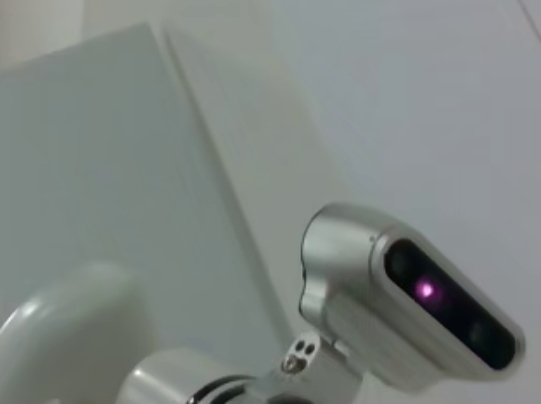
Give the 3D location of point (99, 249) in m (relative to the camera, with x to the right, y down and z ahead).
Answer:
(-0.243, 0.067, 1.474)

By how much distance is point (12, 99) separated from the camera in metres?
1.491

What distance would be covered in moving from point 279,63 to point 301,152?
0.102m

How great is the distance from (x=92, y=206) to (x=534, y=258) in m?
0.807

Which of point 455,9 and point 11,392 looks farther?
point 455,9

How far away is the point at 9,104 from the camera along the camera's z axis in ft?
4.884

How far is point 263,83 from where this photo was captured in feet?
3.967

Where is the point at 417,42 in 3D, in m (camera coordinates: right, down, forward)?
(0.118, -0.129, 0.873)

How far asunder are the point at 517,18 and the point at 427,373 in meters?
0.434

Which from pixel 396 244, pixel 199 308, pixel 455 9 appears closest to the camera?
pixel 396 244

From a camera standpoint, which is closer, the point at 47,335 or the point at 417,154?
the point at 47,335

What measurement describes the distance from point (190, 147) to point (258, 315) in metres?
0.261

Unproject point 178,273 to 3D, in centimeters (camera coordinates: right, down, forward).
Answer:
(-12.9, 10.2, 147.7)

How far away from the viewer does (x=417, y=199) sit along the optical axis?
3.127 feet

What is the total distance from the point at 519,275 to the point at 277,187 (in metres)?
0.475

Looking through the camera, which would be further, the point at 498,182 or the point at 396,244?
the point at 498,182

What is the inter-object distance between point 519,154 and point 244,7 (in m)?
0.486

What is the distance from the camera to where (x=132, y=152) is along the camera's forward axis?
4.920 ft

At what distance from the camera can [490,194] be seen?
2.769 ft

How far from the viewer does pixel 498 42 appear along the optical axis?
0.774 metres

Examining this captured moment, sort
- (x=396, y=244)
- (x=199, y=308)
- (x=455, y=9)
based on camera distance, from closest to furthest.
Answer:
(x=396, y=244), (x=455, y=9), (x=199, y=308)

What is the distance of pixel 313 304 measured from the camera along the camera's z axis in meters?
0.361

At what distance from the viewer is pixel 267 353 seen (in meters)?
1.462
